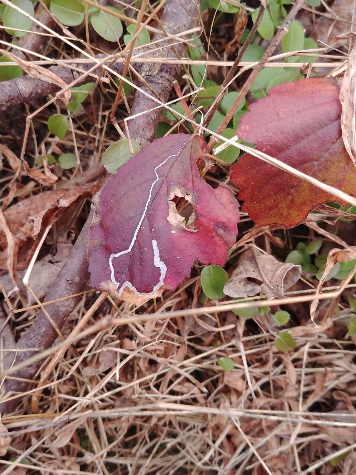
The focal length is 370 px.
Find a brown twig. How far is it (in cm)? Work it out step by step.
Position in the image: (233, 69)
Opposite edges: (204, 126), (264, 7)
Apparent span = sqrt((264 - 204)^2 + (126 - 7)^2) = 133 px
Actual span ≈ 4.9 cm
Depth = focal length * actual span / apparent span = 370 * 4.9 / 133 = 13.6 cm
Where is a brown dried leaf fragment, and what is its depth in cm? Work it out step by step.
Position in the image: (262, 273)
Opposite edges: (228, 280), (300, 272)
Apparent span = sqrt((300 - 228)^2 + (280 - 272)^2) = 72 px
Actual span ≈ 3.3 cm
Depth = focal length * actual span / apparent span = 370 * 3.3 / 72 = 17.0 cm
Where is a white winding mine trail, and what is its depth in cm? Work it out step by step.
Position in the image: (154, 244)
Opposite edges: (133, 290), (174, 147)
Apparent span = sqrt((174 - 133)^2 + (290 - 147)^2) = 149 px
Actual span ≈ 5.5 cm
Depth = focal length * actual span / apparent span = 370 * 5.5 / 149 = 13.7 cm
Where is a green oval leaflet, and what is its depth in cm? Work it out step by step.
Position in the image: (294, 41)
Opposite edges: (290, 62), (297, 20)
Apparent span = sqrt((297 - 290)^2 + (62 - 20)^2) = 43 px
Actual span ≈ 1.9 cm
Depth = focal length * actual span / apparent span = 370 * 1.9 / 43 = 16.3 cm
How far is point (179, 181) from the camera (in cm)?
13.9
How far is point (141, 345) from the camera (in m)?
0.186
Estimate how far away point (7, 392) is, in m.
0.160
